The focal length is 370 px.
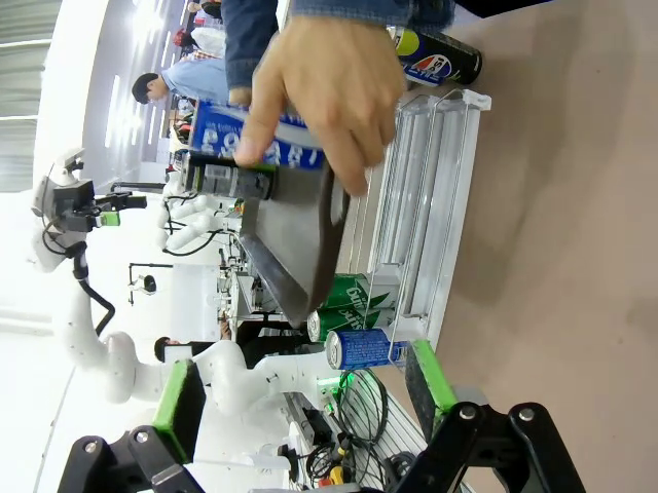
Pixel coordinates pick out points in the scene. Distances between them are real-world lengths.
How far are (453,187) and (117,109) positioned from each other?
512.0 cm

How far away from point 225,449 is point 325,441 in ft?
6.578

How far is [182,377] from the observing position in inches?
4.76

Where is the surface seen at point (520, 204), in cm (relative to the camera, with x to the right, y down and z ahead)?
(20.9, -5.4, 37.4)

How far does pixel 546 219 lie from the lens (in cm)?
34.2

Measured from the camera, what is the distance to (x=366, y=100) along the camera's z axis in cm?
24.9

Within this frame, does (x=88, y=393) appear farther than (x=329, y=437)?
Yes

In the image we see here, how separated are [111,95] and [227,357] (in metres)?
4.464

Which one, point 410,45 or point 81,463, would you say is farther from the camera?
point 410,45

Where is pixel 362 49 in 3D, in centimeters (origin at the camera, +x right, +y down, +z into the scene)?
(2.3, -14.6, 24.1)

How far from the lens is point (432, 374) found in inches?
4.60

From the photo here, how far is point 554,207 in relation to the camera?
331mm

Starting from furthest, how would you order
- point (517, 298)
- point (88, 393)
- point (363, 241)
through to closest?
point (88, 393)
point (363, 241)
point (517, 298)

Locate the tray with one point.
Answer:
[293,248]

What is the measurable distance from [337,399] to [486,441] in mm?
1030

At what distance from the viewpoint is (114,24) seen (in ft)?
10.913

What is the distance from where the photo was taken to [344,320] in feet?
1.788

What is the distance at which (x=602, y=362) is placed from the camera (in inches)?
10.48
